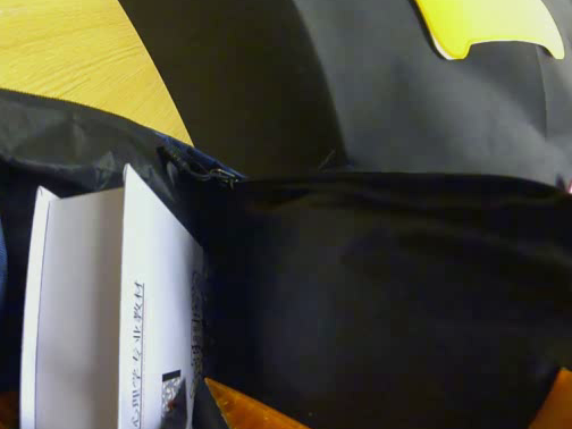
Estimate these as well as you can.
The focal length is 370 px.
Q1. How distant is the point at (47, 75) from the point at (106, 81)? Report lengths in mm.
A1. 78 millimeters.

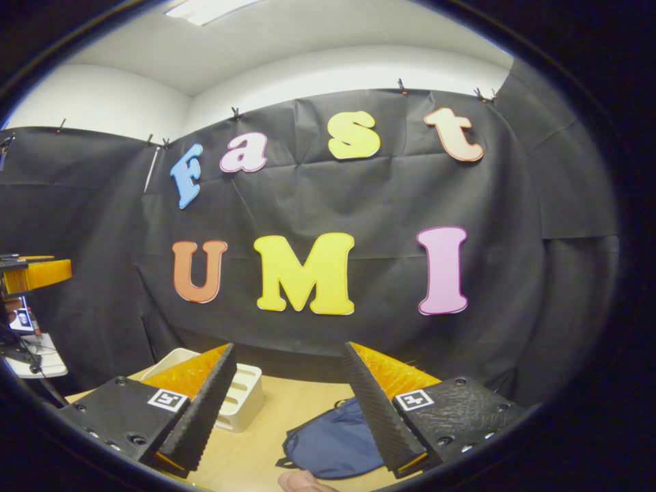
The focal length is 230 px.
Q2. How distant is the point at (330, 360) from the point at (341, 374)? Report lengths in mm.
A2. 75 millimeters.

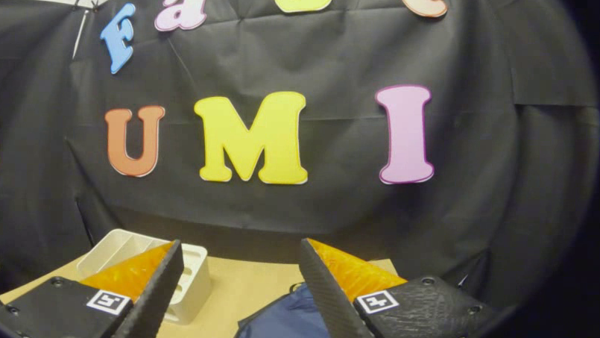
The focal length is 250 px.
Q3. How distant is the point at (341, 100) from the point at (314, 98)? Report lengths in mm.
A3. 79 millimeters.

